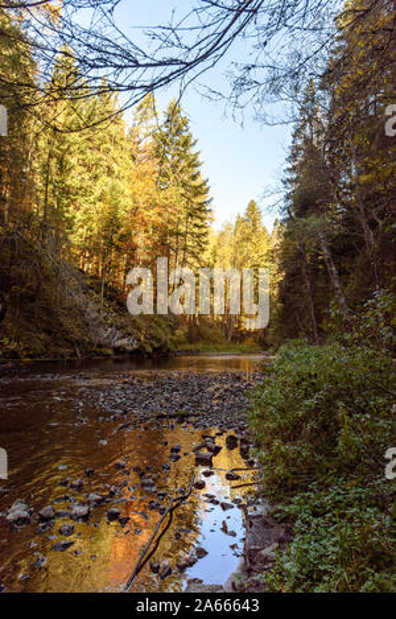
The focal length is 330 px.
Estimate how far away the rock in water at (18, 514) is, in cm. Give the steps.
Edges: (17, 499), (17, 526)
Physical span ≈ 24.6 cm
Apparent span = 526 - 499 = 27 px
Distance = focal length * physical span / apparent span = 330 * 24.6 / 27 = 300.7 cm
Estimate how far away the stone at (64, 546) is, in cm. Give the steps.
Edges: (52, 550), (73, 541)
Physical span ≈ 18.7 cm
Apparent span = sqrt((73 - 52)^2 + (550 - 541)^2) = 23 px
Distance = focal length * physical span / apparent span = 330 * 18.7 / 23 = 268.3 cm
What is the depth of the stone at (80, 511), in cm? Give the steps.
Edges: (70, 511), (90, 511)
Physical span ≈ 19.0 cm
Apparent span = 90 - 70 = 20 px
Distance = focal length * physical span / apparent span = 330 * 19.0 / 20 = 313.5 cm
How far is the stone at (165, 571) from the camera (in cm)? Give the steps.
Edges: (169, 563), (162, 579)
Physical span ≈ 13.1 cm
Apparent span = sqrt((169 - 162)^2 + (579 - 563)^2) = 17 px
Distance = focal length * physical span / apparent span = 330 * 13.1 / 17 = 254.3 cm
